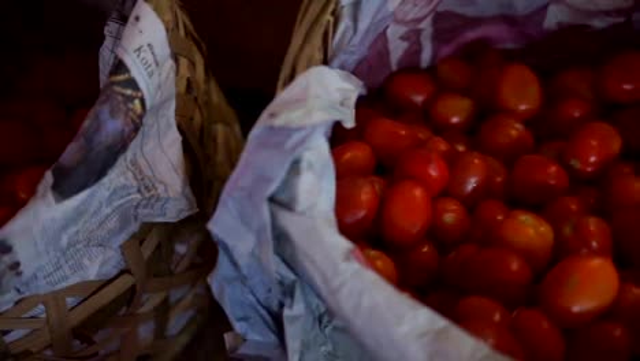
What's the red tomato seen at <579, 289>'s width, in inches? Just the number.
Answer:
1.8
